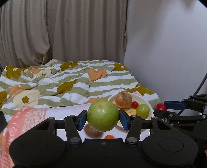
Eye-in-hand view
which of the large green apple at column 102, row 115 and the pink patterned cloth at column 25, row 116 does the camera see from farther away The farther one is the pink patterned cloth.
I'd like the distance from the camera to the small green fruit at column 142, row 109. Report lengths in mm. 350 millimeters.
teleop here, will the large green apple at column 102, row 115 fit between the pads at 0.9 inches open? no
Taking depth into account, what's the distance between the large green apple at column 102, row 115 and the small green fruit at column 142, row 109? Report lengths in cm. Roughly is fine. Around 27 centimeters, point to point.
